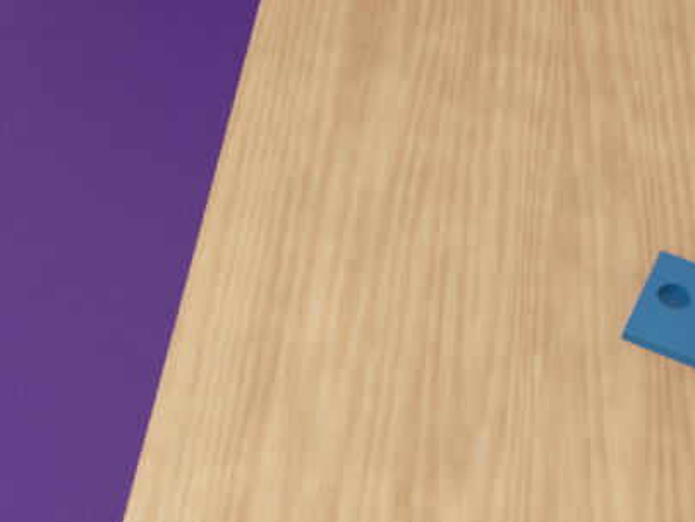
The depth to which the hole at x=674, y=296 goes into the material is 0.4 inches.
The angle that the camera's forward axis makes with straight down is 40°.
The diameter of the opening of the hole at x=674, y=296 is 1.0 inches.
